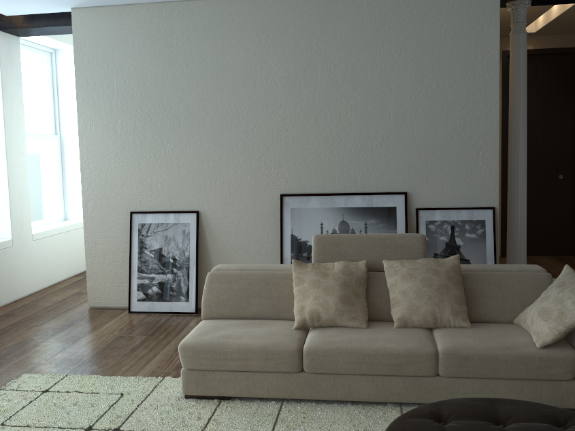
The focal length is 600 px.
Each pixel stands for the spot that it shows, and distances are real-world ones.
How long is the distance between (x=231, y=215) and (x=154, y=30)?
193 cm

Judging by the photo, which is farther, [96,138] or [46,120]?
[46,120]

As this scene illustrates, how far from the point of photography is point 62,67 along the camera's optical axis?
806 centimetres

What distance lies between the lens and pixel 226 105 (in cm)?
574

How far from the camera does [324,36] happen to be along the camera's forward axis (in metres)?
5.55

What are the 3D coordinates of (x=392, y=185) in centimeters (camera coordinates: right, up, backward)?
(97, 28, -561)

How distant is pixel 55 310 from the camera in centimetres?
609

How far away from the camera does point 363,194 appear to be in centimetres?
564

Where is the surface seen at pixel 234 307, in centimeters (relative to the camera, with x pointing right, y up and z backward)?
(-37, -64, -419)

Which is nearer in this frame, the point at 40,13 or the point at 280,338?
the point at 280,338

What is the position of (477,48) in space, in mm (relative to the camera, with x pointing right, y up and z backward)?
(1691, 1489, -5384)

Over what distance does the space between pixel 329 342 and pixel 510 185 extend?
3.14m

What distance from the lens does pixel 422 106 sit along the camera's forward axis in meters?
5.50

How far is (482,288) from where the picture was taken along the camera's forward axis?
402 cm

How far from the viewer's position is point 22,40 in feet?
23.9

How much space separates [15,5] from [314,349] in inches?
175

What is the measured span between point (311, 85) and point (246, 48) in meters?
0.71

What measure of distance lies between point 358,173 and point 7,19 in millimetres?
3999

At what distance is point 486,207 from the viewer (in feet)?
18.1

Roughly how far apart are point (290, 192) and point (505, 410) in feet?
11.0

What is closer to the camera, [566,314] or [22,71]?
[566,314]

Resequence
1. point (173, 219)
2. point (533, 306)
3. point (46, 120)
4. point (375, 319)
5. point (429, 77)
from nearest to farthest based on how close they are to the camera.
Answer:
point (533, 306), point (375, 319), point (429, 77), point (173, 219), point (46, 120)

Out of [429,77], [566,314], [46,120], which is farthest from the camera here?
[46,120]
